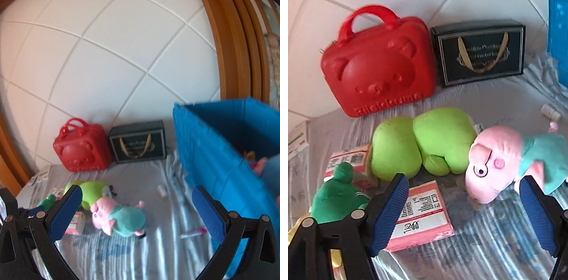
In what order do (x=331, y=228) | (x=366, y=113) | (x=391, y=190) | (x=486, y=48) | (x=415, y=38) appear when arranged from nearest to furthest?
(x=331, y=228), (x=391, y=190), (x=415, y=38), (x=486, y=48), (x=366, y=113)

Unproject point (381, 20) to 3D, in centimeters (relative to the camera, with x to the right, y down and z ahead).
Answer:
(-16.3, -36.4, 49.0)

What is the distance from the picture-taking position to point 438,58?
0.505 metres

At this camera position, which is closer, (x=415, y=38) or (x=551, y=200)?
(x=551, y=200)

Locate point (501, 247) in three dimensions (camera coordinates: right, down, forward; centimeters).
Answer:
(10.5, 16.9, 24.0)

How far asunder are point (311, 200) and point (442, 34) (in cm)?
54.3

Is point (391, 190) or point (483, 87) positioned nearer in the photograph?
point (391, 190)

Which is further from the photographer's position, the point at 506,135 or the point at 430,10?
the point at 430,10

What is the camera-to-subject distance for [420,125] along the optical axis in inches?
12.70

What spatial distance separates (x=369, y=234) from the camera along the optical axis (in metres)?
0.072

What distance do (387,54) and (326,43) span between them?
27.7cm

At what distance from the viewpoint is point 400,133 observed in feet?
1.046

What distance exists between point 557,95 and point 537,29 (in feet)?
1.436

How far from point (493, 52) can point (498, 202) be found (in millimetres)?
425

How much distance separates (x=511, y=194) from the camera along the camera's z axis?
0.297 m

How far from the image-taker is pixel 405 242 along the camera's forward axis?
245 mm

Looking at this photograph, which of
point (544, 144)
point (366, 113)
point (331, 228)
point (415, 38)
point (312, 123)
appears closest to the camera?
point (331, 228)

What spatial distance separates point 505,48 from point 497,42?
0.130 ft

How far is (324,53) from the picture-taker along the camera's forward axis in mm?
393

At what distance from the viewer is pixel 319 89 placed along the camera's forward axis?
22.47 inches

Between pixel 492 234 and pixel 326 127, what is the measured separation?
1.872 ft

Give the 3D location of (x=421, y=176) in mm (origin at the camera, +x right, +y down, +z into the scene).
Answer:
(-14, 71, 361)

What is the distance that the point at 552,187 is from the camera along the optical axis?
0.241 metres
